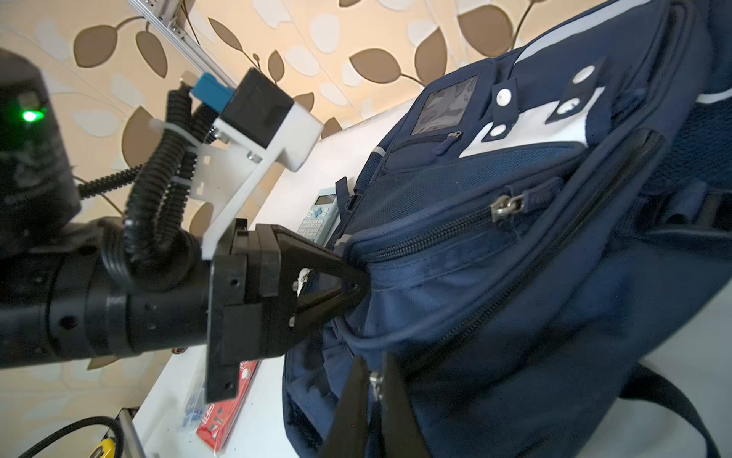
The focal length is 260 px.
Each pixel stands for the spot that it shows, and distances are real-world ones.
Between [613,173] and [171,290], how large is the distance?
22.9 centimetres

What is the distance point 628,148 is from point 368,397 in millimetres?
155

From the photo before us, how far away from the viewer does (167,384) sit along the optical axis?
0.52 meters

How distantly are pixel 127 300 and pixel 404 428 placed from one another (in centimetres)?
14.7

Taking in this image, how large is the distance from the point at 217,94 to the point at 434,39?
1.528 feet

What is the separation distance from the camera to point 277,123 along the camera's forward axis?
0.463ft

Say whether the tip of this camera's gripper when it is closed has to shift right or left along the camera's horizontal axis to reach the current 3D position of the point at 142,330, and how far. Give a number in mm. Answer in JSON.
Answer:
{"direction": "left", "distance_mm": 118}

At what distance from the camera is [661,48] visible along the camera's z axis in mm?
147

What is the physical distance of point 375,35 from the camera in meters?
0.49

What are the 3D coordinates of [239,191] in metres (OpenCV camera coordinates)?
(-0.072, -0.018, 0.142)

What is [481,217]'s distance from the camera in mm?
133

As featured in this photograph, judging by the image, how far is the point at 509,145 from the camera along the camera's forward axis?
18.6 cm

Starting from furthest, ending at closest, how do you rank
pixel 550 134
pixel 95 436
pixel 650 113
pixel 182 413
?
pixel 95 436 > pixel 182 413 > pixel 550 134 > pixel 650 113

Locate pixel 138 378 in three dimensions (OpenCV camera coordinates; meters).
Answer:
(-0.529, 0.326, 0.588)

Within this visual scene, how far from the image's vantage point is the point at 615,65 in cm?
16.4

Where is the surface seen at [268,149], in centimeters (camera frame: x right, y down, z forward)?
(-5.5, -3.9, 14.1)

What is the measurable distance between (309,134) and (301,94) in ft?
1.99

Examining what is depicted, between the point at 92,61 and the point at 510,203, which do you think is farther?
the point at 92,61

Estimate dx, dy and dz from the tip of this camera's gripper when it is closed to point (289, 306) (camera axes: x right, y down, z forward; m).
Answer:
(-0.049, -0.005, 0.060)

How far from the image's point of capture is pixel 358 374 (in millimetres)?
84

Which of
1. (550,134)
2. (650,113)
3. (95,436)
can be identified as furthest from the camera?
(95,436)

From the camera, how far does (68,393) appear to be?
0.51 metres

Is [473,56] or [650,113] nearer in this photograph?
[650,113]

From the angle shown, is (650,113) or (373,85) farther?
(373,85)

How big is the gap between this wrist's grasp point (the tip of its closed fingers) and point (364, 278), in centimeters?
8.3

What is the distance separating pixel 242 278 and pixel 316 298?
6.2 centimetres

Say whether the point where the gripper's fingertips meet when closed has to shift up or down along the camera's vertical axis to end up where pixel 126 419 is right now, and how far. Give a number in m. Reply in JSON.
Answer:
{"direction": "down", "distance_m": 0.323}
